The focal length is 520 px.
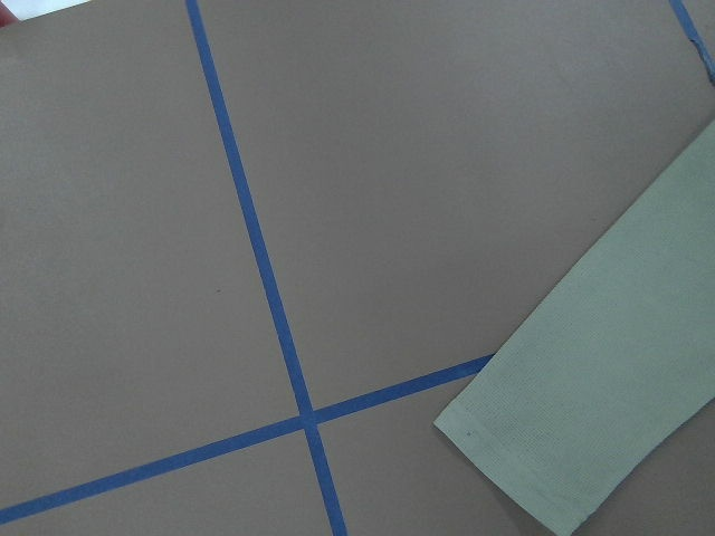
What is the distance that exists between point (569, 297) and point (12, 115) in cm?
47.4

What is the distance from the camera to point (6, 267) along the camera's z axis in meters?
0.41

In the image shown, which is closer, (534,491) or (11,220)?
(534,491)

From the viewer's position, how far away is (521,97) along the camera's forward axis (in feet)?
1.40

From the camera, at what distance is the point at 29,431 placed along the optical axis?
383 millimetres

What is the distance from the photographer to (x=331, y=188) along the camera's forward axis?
0.41 metres

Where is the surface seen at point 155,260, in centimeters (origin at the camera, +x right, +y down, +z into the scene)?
(-15.8, -0.8, 40.6)

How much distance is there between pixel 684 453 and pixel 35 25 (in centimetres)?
62.5

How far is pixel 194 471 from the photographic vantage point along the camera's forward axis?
1.232ft

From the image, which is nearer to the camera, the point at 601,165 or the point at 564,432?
the point at 564,432

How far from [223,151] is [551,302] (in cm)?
28.4

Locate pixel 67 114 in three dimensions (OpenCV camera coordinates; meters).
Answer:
(-0.242, -0.130, 0.431)

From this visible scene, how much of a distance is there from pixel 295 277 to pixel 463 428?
0.549 feet

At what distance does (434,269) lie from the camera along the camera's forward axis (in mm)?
401

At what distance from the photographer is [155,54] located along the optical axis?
0.44 m

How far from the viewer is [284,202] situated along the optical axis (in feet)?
1.36

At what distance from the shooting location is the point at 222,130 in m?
0.43

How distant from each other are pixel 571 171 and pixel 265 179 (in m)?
0.24

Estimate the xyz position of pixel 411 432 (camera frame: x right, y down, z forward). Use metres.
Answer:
(0.039, 0.118, 0.379)

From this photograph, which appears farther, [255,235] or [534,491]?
[255,235]

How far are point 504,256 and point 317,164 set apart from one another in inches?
6.48
